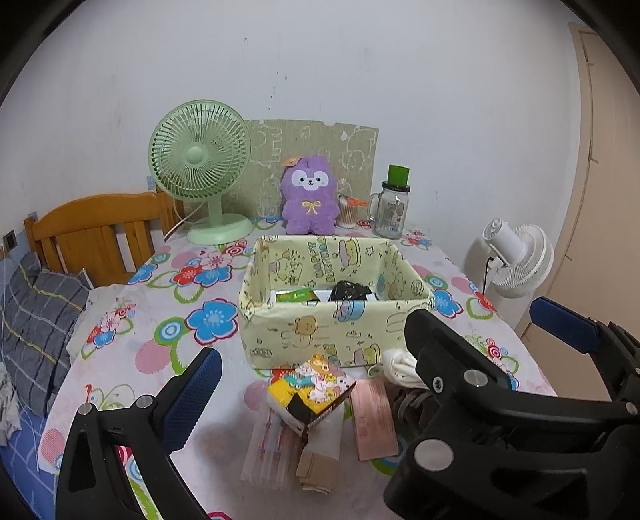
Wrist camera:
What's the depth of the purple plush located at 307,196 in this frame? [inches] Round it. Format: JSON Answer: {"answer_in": 22}
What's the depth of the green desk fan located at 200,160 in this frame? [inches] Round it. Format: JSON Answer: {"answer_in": 15}
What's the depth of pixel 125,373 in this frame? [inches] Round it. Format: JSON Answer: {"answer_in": 9}
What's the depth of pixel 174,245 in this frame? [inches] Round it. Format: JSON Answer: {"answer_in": 20}
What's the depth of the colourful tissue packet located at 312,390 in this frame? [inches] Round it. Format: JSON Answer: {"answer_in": 8}
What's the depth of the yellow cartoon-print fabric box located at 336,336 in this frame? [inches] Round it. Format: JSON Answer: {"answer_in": 9}
